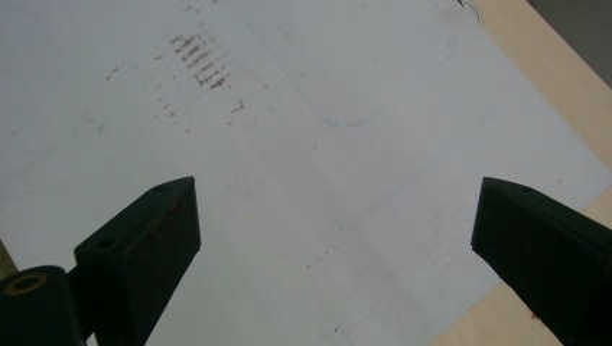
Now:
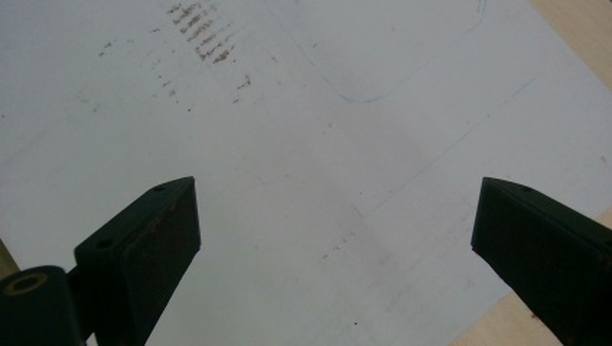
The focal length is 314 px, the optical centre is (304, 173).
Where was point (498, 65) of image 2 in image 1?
[467, 95]
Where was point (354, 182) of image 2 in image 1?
[336, 198]
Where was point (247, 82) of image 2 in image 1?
[241, 107]
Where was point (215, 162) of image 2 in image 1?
[210, 178]
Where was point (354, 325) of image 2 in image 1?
[334, 331]
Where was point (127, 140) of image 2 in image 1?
[129, 157]
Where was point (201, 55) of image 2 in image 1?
[199, 81]
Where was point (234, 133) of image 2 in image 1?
[228, 152]
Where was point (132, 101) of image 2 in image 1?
[134, 121]
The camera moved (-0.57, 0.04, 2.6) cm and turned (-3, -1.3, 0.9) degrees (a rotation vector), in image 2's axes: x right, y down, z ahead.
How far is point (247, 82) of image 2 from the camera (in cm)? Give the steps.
Match in image 1: (241, 107)
Lens distortion: small
Without the rotation = (241, 107) rotated by (3, 1.3, -0.9) degrees = (246, 91)
Disparity in y = 91 - 82 = 9 px, too small to triangulate
Depth ≈ 27.9 cm
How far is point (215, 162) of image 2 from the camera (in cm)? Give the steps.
Match in image 1: (210, 178)
Lens distortion: small
Without the rotation = (210, 178) rotated by (3, 1.3, -0.9) degrees = (218, 163)
Disparity in x = 218 - 215 = 3 px, too small to triangulate
Depth ≈ 26.9 cm
